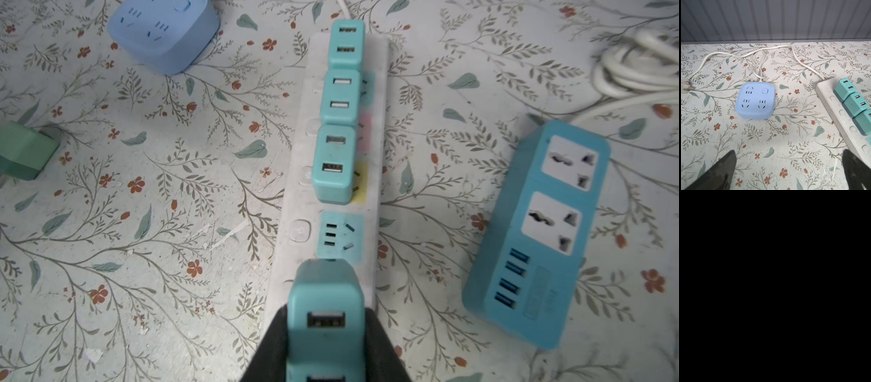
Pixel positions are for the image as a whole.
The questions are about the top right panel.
the pale blue cube socket near (755, 100) left or right of hand: left
